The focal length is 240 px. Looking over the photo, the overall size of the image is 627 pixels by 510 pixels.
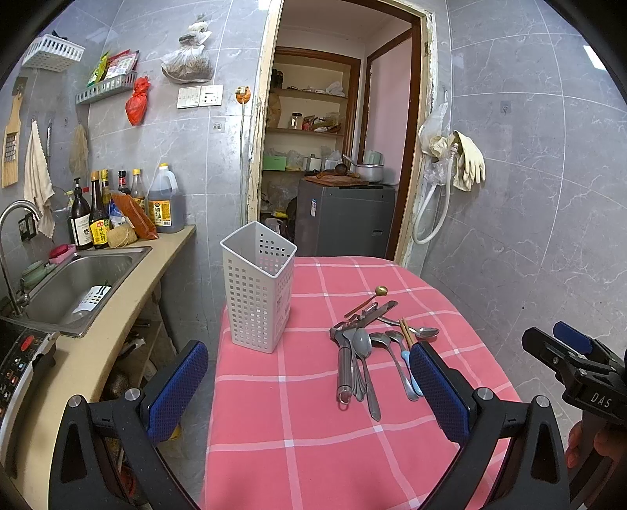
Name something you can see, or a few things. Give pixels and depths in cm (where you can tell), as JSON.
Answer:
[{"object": "white perforated holder", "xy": [257, 288], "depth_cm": 30.0}, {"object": "sink", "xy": [78, 290]}]

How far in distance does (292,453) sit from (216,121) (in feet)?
3.061

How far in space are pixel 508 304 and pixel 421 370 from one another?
0.844 meters

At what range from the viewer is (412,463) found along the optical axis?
18.4 centimetres

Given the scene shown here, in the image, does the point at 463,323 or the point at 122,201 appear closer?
the point at 463,323

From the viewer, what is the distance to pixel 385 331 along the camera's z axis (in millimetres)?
415

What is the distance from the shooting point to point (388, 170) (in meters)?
1.475

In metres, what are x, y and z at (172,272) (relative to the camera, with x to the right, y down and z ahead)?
(-0.582, -0.004, 0.911)

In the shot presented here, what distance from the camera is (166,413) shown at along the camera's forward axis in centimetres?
6.3

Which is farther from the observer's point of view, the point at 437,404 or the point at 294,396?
the point at 294,396

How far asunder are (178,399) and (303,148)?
2295mm

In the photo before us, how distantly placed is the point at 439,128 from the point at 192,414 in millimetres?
1673

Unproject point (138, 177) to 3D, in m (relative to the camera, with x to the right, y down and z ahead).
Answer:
(-0.648, -0.362, 0.693)

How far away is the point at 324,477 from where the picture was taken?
17.6 centimetres

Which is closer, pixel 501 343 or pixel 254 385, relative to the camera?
pixel 254 385

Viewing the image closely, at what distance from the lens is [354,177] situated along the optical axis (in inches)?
57.04

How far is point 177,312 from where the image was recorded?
1003 mm

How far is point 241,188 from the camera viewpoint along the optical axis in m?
0.834
